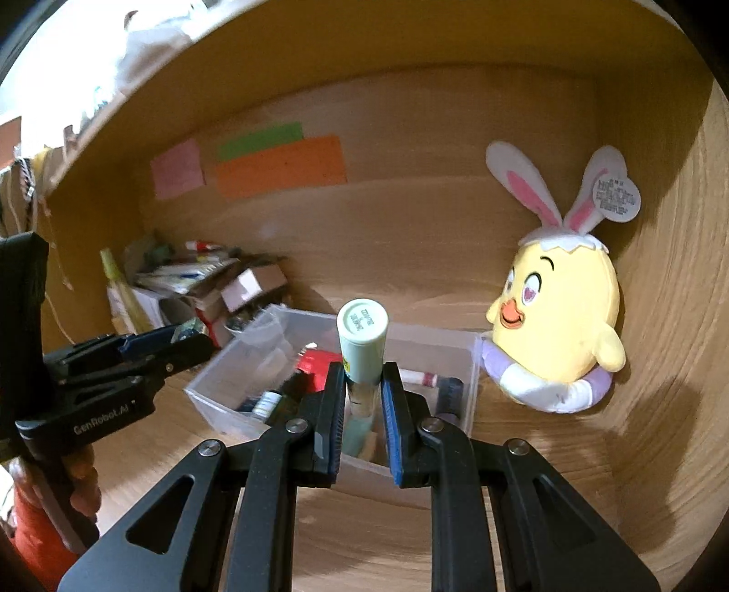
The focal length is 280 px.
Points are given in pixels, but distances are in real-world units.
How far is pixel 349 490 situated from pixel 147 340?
0.689ft

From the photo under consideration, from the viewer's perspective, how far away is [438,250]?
0.341 meters

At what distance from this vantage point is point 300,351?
1.256 ft

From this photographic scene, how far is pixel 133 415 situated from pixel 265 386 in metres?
0.252

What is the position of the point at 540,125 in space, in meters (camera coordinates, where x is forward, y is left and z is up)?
(0.218, -0.201, 0.197)

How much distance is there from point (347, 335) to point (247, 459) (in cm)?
4.9

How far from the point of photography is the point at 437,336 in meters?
0.284

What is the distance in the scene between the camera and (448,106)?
245mm

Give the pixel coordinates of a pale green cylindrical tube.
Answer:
[361,337]

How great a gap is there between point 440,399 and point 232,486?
239mm

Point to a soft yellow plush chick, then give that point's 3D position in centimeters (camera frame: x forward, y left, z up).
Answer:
(560, 318), at (18.8, -16.6, -1.4)

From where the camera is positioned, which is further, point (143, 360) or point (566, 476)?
point (566, 476)

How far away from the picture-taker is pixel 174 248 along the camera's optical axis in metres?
0.469

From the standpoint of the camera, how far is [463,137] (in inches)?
10.22

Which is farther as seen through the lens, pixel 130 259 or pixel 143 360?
pixel 130 259

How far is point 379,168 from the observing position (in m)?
0.308

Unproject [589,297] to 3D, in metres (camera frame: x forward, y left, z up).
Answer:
(0.172, -0.187, 0.004)

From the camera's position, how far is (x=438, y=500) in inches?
2.06

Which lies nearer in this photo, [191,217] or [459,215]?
[459,215]
